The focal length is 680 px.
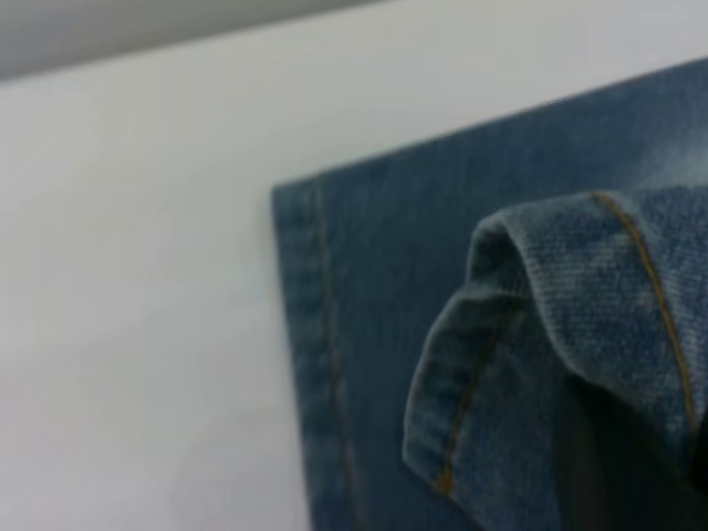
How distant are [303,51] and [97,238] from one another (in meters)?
0.11

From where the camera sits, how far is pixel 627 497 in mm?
87

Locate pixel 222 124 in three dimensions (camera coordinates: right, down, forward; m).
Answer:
(-0.052, -0.056, 0.258)

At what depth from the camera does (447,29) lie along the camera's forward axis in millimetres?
280

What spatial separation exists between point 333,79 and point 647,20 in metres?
0.13

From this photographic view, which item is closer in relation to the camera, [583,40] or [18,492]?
[18,492]

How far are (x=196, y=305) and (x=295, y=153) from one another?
70mm

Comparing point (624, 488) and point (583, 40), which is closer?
point (624, 488)

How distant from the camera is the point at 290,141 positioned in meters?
0.25

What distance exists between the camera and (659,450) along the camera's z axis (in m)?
0.10

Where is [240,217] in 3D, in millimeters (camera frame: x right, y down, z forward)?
(-42, -19, 235)

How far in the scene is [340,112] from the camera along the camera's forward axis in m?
0.26

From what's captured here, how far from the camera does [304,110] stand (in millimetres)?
260

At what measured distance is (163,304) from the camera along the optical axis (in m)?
0.22

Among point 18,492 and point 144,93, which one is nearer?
point 18,492

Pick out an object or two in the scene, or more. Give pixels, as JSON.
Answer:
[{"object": "leg", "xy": [575, 332]}]

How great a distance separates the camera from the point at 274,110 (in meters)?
0.26
